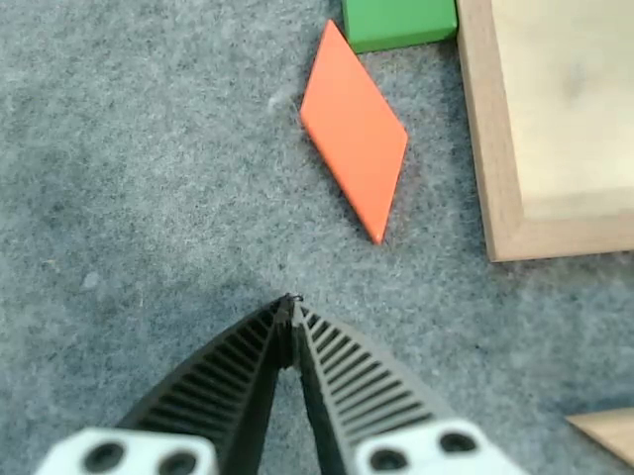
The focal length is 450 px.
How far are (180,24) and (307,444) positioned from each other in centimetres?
14.9

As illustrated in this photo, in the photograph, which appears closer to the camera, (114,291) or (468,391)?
(468,391)

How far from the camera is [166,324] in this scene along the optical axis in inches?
5.72

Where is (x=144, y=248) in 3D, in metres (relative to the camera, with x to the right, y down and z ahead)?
(-0.058, 0.003, 0.151)

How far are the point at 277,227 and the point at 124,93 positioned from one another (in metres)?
0.08

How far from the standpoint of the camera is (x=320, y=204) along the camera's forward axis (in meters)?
0.14

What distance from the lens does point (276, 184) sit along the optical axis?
147 mm

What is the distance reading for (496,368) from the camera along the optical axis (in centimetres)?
12.8

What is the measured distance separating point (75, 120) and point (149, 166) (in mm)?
36

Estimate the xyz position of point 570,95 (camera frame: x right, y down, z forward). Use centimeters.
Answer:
(7.6, -4.3, 13.5)

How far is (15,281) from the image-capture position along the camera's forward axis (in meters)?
0.16

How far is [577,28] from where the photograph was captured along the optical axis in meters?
0.14

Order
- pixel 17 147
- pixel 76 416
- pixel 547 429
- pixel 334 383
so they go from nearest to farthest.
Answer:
pixel 334 383, pixel 547 429, pixel 76 416, pixel 17 147

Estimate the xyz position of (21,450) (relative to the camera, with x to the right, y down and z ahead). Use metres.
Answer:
(-0.097, 0.069, 0.146)

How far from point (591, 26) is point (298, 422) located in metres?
0.15

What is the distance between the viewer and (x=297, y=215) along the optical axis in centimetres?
14.5

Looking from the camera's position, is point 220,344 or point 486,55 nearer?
point 220,344

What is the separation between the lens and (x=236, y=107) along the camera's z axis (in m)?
0.15

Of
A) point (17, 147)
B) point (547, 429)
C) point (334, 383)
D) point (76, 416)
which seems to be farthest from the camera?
point (17, 147)

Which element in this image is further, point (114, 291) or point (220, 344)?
point (114, 291)

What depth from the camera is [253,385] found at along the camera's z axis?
9.3cm

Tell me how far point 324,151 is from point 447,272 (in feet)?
0.17

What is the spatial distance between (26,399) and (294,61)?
14.5 cm
